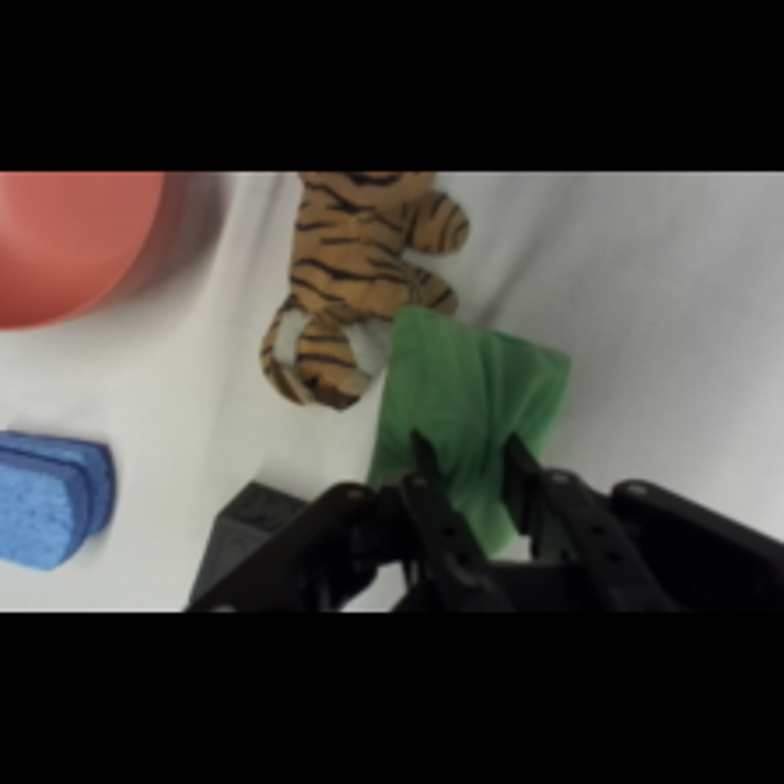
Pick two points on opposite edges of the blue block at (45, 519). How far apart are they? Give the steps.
Actual size ≈ 6.4 cm
Edges: (45, 460), (45, 568)
Size in the image = 568 - 460 = 108 px
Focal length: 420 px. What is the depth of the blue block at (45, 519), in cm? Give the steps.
Depth = focal length · actual size / size in the image = 420 · 6.4 / 108 = 24.9 cm
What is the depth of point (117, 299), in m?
0.216
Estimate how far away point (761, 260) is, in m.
0.236
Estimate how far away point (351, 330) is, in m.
0.209
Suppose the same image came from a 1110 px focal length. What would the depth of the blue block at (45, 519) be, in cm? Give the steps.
Depth = focal length · actual size / size in the image = 1110 · 6.4 / 108 = 65.8 cm
